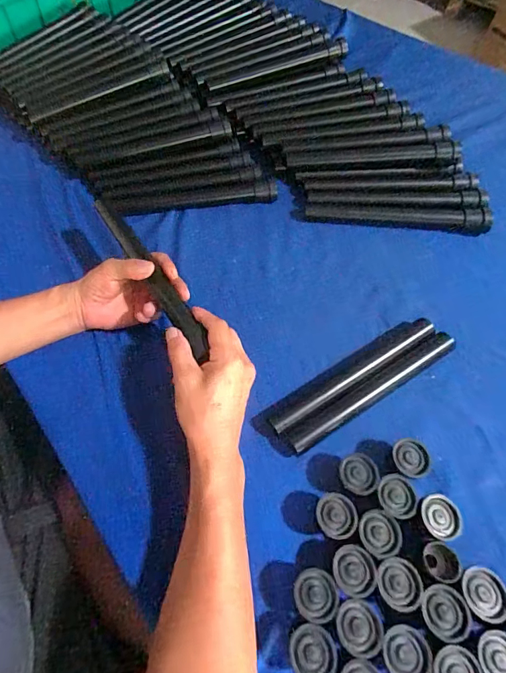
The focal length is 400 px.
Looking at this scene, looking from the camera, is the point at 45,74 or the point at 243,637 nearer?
the point at 243,637

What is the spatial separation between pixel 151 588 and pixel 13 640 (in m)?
0.12

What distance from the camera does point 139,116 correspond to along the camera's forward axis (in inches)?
23.93

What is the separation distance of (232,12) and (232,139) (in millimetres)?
328

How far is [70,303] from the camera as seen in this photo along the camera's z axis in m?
0.45

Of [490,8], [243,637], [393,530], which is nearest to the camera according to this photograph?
[243,637]

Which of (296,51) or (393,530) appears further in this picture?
(296,51)

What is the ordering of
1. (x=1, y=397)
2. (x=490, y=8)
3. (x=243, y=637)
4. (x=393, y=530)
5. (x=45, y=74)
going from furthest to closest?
1. (x=490, y=8)
2. (x=45, y=74)
3. (x=1, y=397)
4. (x=393, y=530)
5. (x=243, y=637)

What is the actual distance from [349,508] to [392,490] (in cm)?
4.4

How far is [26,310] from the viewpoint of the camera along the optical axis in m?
0.43

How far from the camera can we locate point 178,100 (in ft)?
2.01

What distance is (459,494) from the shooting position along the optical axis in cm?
43.7

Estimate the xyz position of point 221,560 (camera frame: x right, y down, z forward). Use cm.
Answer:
(-2.8, 17.5, 35.0)

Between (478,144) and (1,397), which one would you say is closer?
(1,397)

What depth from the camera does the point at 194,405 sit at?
1.230ft

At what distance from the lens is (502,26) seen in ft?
5.54

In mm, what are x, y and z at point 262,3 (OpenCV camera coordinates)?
(17, -644, 695)

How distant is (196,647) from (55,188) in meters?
0.61

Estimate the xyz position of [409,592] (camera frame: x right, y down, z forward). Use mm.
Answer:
(123, 202, 369)

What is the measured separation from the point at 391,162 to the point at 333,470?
0.44 metres

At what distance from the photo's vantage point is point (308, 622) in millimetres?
360

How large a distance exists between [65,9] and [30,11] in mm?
64

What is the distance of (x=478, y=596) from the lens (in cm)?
37.0
